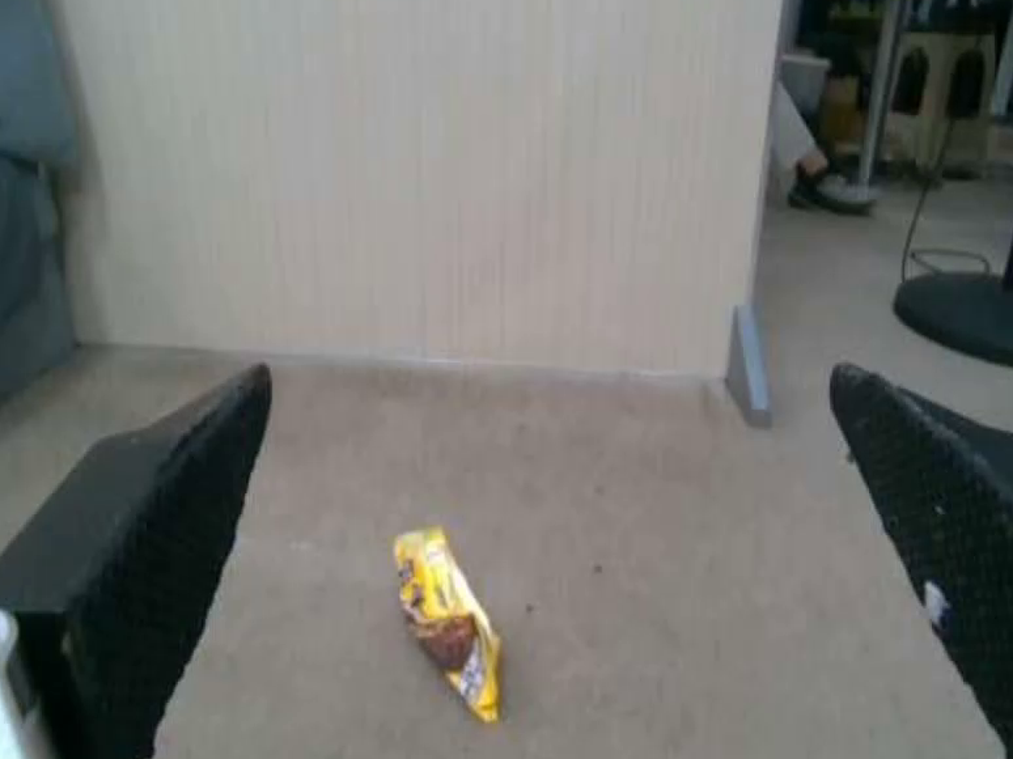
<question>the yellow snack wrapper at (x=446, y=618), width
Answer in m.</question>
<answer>0.068 meters.</answer>
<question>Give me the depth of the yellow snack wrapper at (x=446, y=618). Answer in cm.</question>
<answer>64.2 centimeters.</answer>
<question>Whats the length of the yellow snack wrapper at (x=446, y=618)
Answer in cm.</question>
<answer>19.5 centimeters.</answer>
